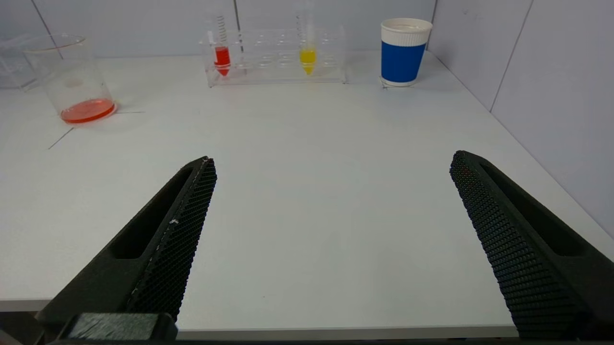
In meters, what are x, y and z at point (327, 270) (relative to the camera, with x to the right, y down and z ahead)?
(0.015, 0.074, 0.247)

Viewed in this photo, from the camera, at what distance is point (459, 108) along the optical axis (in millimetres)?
458

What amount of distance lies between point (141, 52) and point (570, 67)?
0.743 meters

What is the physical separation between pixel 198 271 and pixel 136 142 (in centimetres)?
24.0

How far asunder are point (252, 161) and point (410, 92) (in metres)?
0.290

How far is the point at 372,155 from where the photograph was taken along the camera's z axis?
36.9cm

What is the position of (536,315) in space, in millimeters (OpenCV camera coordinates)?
(56, 34, 76)

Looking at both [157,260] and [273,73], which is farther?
[273,73]

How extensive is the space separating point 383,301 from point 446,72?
481 millimetres

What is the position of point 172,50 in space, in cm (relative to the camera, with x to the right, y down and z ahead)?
(-29.7, -27.5, 67.4)

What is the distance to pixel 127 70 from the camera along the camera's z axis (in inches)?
24.28

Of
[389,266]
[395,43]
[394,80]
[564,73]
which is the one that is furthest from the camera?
[394,80]

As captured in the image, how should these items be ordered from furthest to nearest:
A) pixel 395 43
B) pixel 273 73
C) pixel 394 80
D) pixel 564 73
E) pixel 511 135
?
1. pixel 273 73
2. pixel 394 80
3. pixel 395 43
4. pixel 511 135
5. pixel 564 73

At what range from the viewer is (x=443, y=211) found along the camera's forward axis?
0.966ft

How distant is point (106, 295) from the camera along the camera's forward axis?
0.067m

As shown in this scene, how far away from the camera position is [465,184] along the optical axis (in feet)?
0.376

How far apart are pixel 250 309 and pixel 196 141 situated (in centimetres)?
25.2

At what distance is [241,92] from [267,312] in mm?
389

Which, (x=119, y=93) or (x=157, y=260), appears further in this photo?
(x=119, y=93)

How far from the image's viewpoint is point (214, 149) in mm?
387

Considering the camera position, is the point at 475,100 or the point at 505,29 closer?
the point at 505,29

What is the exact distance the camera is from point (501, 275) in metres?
0.091

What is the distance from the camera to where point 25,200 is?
320 millimetres
